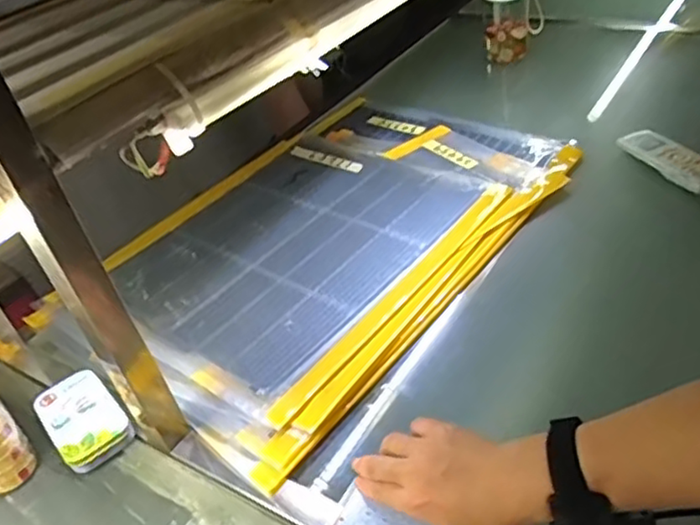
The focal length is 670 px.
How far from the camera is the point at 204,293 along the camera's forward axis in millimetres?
791

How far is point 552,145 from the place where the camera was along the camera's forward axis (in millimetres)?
918

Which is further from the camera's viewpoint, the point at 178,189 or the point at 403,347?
the point at 178,189

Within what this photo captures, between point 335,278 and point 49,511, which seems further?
point 335,278

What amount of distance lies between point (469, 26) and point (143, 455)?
91.3cm

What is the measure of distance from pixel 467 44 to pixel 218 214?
587mm

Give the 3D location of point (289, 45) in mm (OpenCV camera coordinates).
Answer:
(-53, -190, 588)

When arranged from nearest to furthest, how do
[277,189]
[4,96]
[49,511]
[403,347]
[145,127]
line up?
[4,96]
[145,127]
[49,511]
[403,347]
[277,189]

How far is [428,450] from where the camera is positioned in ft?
1.628

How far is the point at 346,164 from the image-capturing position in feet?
3.129

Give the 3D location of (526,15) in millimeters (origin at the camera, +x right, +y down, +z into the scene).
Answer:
(296, -413, 1097)

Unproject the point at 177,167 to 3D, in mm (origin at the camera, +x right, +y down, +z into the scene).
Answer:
(-474, -262, 1870)

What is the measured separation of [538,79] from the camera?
123.6cm

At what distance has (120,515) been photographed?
58.5cm

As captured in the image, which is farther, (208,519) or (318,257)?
(318,257)

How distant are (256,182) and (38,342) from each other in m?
0.361

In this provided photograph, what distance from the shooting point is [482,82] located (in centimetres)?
126.7

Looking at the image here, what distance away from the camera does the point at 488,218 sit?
31.57 inches

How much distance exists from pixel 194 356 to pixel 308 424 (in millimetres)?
163

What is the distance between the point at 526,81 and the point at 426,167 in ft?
1.455

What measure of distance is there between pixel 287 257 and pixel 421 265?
0.578 ft

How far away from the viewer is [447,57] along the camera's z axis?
1266mm

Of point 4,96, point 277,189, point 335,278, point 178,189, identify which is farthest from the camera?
point 178,189
